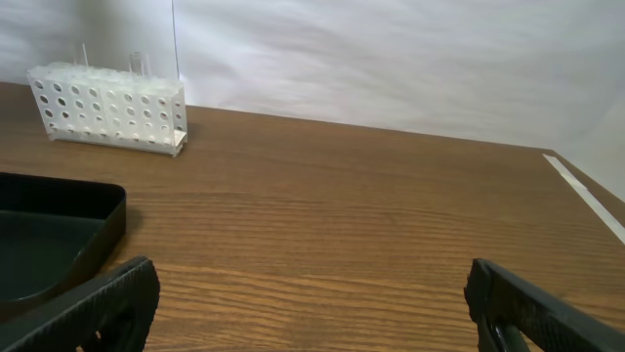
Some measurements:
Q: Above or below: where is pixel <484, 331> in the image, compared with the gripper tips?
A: In the image, pixel <484, 331> is below the gripper tips.
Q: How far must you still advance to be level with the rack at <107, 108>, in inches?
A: 13.1in.
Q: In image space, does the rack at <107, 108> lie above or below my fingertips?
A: The rack at <107, 108> appears above the fingertips in the frame.
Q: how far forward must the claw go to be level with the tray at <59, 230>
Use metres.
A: 0.173m ahead.
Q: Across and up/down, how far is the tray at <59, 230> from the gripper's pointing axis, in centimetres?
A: Go 25.1cm to the left and 11.8cm down.
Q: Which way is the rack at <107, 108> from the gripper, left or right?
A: It's left for the rack at <107, 108>.
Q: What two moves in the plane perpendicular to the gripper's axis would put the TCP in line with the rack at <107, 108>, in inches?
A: You'd move 10.7in to the left and 1.6in down.
